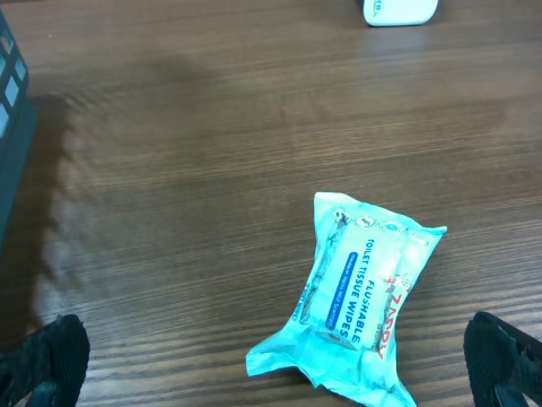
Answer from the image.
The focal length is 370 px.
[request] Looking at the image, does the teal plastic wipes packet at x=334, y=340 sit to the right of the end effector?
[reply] yes
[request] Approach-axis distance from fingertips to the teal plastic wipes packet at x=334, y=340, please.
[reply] about 0.06 metres
